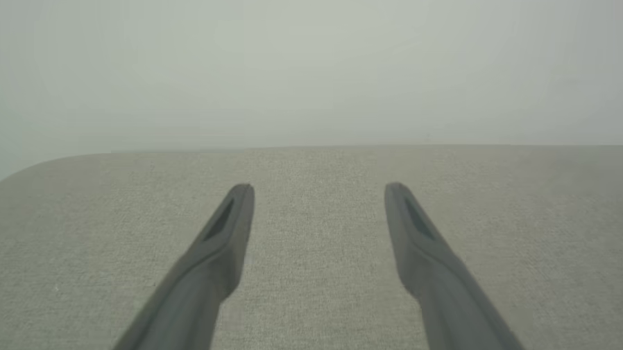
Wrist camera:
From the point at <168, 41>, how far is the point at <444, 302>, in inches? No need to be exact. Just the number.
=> 25
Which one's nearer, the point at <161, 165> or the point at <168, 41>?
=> point at <161, 165>
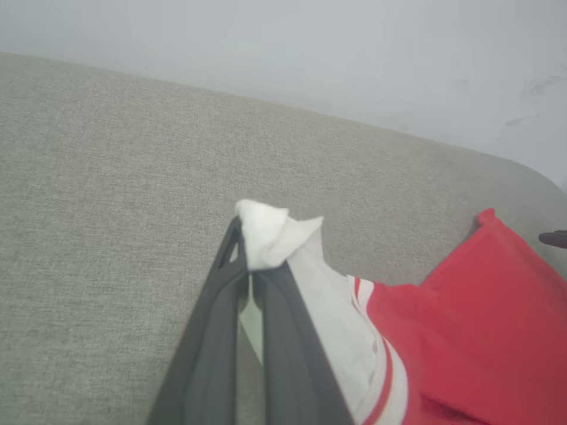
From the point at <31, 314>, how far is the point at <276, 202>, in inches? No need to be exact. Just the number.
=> 7
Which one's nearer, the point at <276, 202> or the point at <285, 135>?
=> point at <276, 202>
